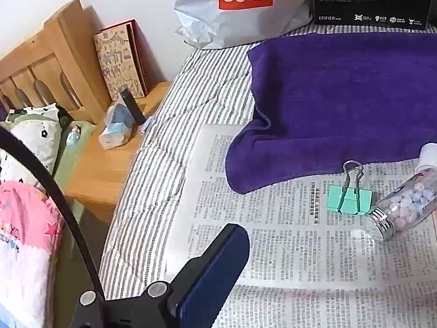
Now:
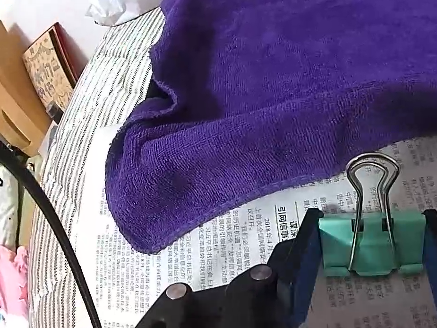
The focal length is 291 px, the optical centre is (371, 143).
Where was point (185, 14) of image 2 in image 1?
[268, 70]
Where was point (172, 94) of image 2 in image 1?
[268, 120]
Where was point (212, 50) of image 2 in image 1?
[282, 96]
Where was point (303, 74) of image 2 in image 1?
[332, 122]
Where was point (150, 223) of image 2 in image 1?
[248, 179]
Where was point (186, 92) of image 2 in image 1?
[271, 119]
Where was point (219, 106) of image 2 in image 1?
[286, 130]
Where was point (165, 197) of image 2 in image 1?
[260, 167]
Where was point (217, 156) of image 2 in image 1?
[291, 154]
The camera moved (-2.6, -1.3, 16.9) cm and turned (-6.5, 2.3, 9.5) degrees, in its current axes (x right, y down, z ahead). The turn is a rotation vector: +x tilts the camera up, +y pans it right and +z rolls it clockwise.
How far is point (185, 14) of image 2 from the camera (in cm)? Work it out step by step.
Match in image 1: (268, 70)
Lens distortion: too large to triangulate
Estimated depth ≈ 17.4 cm
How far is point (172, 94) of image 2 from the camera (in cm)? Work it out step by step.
Match in image 1: (268, 120)
Lens distortion: too large to triangulate
Estimated depth ≈ 12.6 cm
